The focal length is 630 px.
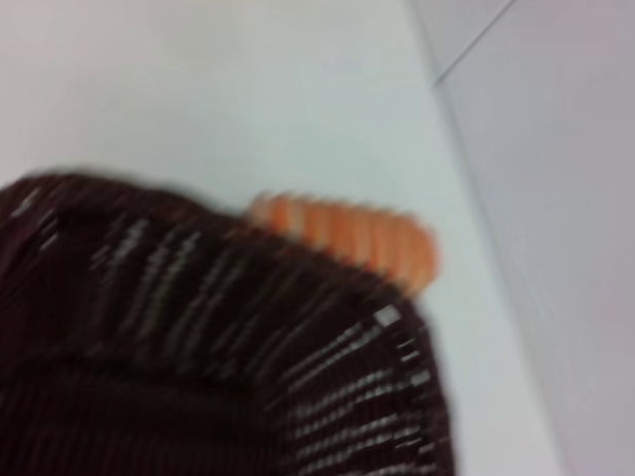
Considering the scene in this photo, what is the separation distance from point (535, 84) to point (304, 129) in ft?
0.615

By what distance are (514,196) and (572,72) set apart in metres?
0.101

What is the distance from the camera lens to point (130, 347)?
0.323 metres

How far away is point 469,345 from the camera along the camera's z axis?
44.7 centimetres

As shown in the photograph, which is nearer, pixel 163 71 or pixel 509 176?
pixel 163 71

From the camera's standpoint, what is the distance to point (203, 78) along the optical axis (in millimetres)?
445

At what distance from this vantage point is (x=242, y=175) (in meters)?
0.414

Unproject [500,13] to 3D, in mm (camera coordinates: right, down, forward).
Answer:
(156, -191, 536)

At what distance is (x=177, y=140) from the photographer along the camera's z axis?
0.401 metres

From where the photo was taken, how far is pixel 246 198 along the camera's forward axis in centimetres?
40.6

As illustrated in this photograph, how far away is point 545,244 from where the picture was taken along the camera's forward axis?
1.556 ft

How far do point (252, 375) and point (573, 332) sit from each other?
0.238 metres

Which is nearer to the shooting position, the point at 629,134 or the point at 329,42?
the point at 629,134

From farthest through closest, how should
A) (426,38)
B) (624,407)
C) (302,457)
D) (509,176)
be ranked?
(426,38) > (509,176) > (624,407) > (302,457)

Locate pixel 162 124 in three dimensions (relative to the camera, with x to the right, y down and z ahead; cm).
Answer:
(-9.8, -7.2, 40.1)

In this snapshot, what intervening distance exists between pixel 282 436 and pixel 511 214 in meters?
0.272

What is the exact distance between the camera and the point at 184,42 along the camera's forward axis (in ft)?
1.489
